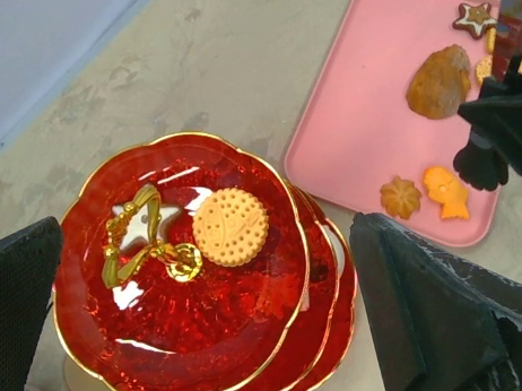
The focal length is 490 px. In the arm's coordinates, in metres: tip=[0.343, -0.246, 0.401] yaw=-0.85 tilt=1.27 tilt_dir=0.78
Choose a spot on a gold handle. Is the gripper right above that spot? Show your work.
Gold handle: at (181, 257)
Going straight down, the gripper lands at: (274, 292)
Offset right in the picture ~ -0.055 m
Offset up in the picture ~ 0.022 m
Picture right, in the arm's axes = (cos(yaw), sin(yaw)) = (cos(-0.85), sin(-0.85)) = (0.660, -0.751)
Picture up, in the arm's axes = (-sin(yaw), cos(yaw)) = (0.751, 0.660)
Move = offset right * picture right + offset up * picture up = -0.055 * (0.660, -0.751) + 0.022 * (0.751, 0.660) = (-0.020, 0.056) m
Target = tip + move = (0.343, -0.246) + (-0.020, 0.056) = (0.323, -0.190) m
Length of the move = sqrt((-0.020)**2 + 0.056**2) = 0.059 m
Lined up (within 0.02 m)? 0.059 >= 0.02, so no
